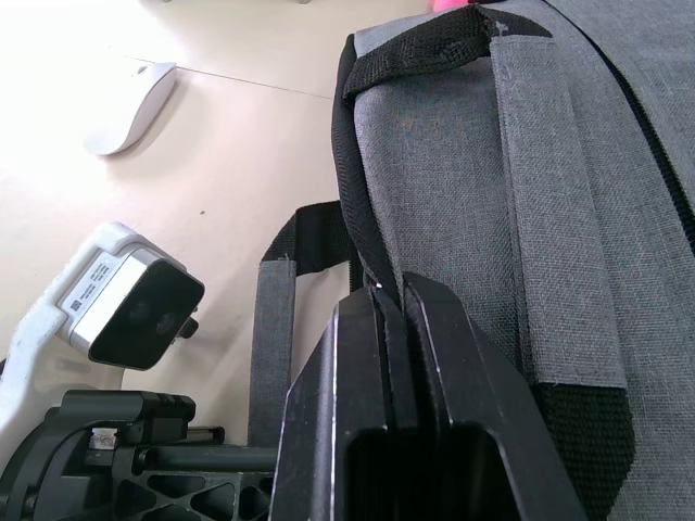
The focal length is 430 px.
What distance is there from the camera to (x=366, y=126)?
0.123 meters

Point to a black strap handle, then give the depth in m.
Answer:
[277, 326], 0.167 m

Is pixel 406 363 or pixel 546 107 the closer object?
pixel 406 363

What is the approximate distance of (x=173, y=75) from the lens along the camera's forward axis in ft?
1.147

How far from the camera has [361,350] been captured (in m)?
0.067

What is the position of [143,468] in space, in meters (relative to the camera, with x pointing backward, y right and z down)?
(-0.112, -0.054, 0.056)

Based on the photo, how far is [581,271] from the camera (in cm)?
9.0

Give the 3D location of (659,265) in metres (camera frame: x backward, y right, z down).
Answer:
(-0.102, 0.075, 0.002)

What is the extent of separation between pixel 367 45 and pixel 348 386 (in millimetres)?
122

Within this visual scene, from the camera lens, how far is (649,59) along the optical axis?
5.40 inches

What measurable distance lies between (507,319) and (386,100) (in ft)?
0.239

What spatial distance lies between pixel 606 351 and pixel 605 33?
0.124 meters

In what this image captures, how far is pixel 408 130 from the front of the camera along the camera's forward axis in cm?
12.4

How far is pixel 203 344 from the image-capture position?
227mm

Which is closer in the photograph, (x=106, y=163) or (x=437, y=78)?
(x=437, y=78)

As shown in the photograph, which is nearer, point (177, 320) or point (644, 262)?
point (644, 262)

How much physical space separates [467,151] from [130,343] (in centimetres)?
12.3

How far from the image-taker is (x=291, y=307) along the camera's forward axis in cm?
16.9
